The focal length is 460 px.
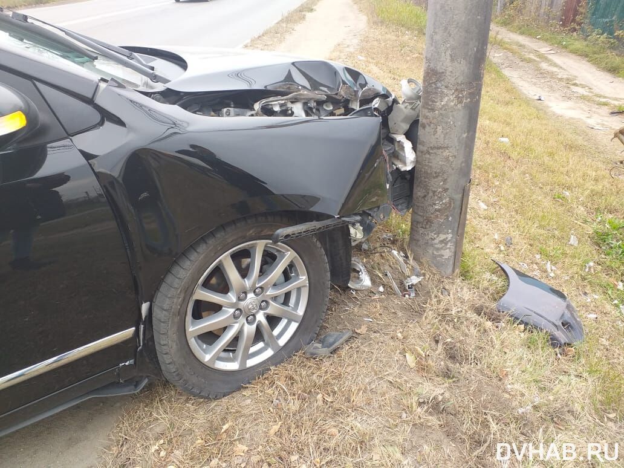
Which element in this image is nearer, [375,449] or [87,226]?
[87,226]

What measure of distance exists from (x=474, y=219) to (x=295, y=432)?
9.61ft

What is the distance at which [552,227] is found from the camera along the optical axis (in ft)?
14.3

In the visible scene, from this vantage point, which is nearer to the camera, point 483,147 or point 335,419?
point 335,419

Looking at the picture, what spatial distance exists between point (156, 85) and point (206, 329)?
1330 millimetres

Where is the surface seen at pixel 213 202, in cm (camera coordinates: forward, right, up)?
(186, -40, 13)

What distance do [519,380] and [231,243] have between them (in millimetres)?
1641

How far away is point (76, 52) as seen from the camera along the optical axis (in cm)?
235

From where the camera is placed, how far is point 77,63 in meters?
2.18

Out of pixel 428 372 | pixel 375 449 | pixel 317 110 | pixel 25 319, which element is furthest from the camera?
pixel 317 110

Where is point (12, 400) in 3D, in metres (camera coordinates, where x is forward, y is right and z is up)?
(1.63, -1.07, -0.60)

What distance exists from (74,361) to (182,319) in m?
0.43

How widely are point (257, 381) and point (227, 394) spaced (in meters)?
0.15

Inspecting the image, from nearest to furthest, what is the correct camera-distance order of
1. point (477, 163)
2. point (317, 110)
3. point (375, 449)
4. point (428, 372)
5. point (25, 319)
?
point (25, 319) → point (375, 449) → point (428, 372) → point (317, 110) → point (477, 163)

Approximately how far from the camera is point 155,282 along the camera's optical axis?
72.0 inches

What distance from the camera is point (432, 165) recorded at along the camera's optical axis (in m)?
2.84

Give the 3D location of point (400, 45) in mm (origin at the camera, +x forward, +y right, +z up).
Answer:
(11867, 2306, 4919)

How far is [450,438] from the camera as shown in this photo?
2.04m

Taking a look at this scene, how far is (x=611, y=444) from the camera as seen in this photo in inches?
83.0

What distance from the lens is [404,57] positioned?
10.7 metres

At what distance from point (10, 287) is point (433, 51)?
2372 mm

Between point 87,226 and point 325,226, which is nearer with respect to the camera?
point 87,226

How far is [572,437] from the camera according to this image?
2.08 metres
